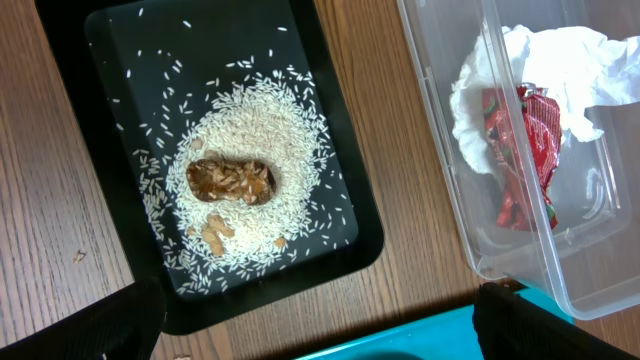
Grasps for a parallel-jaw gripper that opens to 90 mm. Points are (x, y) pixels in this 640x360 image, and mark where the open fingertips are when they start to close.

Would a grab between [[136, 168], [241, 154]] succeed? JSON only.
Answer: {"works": false, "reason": "slips"}

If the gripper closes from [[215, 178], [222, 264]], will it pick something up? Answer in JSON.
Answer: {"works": false, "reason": "finger_hits_object"}

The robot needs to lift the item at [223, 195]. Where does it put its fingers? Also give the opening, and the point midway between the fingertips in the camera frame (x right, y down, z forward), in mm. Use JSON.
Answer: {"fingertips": [[178, 177], [284, 185]], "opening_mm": 86, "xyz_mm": [-74, 1, 271]}

